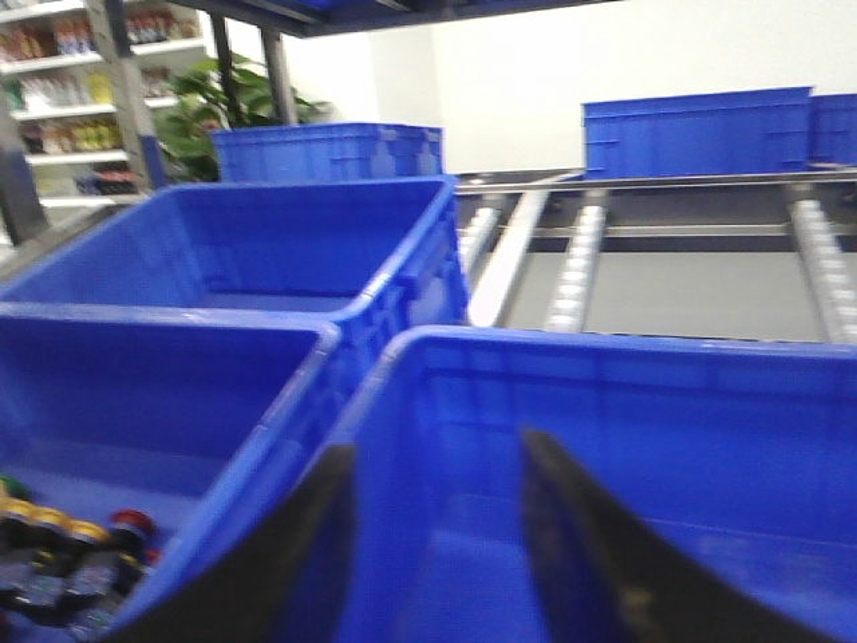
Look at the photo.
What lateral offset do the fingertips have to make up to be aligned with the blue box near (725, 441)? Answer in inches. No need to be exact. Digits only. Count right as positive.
8
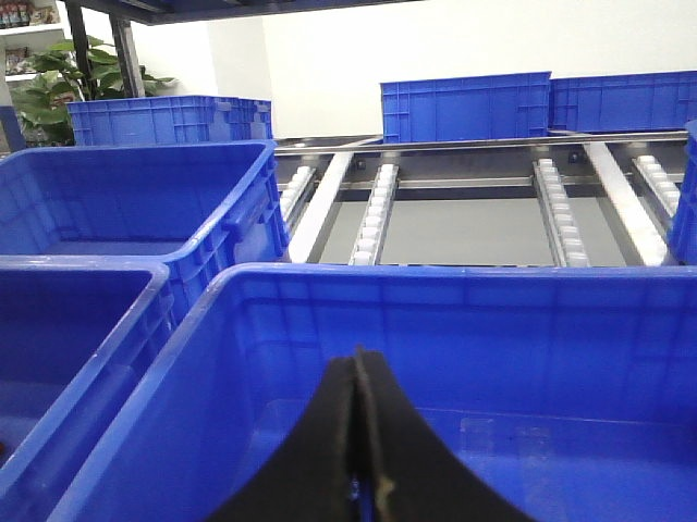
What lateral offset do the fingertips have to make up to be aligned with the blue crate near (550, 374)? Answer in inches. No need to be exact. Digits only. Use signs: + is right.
7
